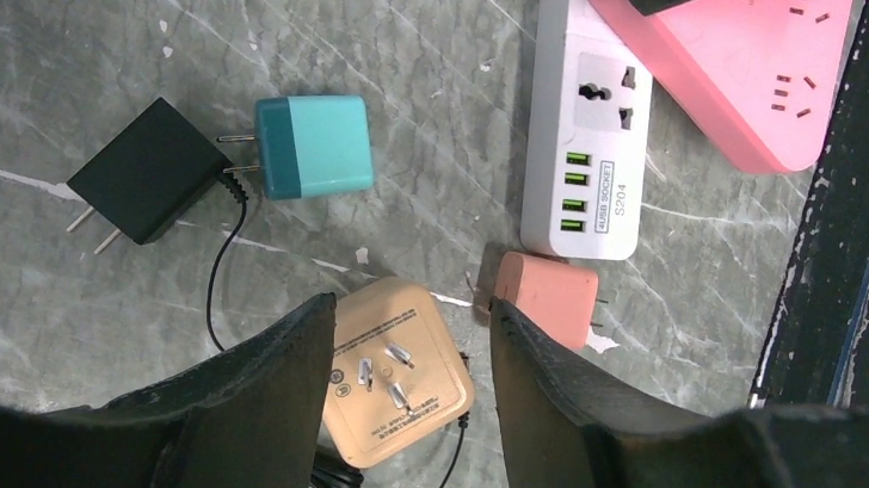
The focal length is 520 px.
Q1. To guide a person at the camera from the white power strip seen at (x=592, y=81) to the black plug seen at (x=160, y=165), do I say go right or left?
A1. Left

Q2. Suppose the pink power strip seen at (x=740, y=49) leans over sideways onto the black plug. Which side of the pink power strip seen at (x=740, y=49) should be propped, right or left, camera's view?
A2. Left

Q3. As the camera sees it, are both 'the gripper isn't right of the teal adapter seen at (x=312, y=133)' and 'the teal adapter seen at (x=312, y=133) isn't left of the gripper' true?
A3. No

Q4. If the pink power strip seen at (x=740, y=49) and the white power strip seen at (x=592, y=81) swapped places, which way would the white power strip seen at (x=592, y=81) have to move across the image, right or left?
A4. Right

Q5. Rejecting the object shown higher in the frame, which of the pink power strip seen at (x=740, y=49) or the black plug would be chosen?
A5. The black plug

